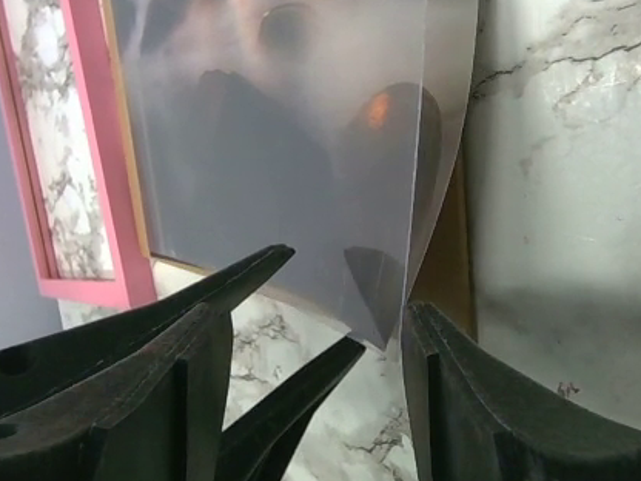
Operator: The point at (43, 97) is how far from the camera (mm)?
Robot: It's roughly 602 millimetres from the lens.
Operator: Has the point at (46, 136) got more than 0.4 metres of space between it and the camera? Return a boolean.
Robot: true
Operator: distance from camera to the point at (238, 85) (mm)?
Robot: Somewhere near 284 millimetres.
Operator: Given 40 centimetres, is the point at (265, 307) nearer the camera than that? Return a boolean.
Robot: true
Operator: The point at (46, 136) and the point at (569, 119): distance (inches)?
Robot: Roughly 23.0 inches in a straight line.
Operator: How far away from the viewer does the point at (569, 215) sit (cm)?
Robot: Estimated at 15.8 centimetres.
